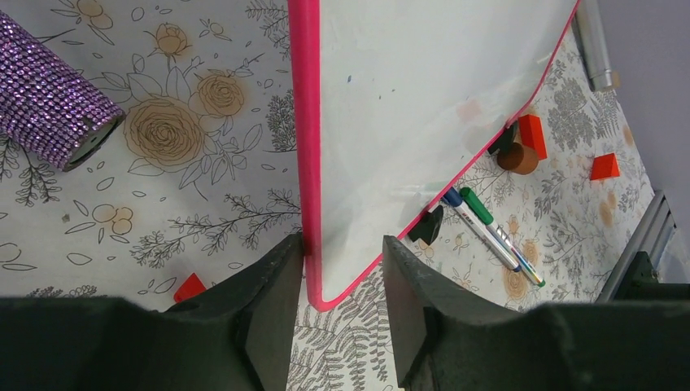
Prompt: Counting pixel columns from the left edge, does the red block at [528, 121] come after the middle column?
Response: yes

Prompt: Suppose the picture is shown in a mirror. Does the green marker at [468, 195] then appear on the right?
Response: no

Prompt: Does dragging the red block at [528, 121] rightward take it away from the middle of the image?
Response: yes

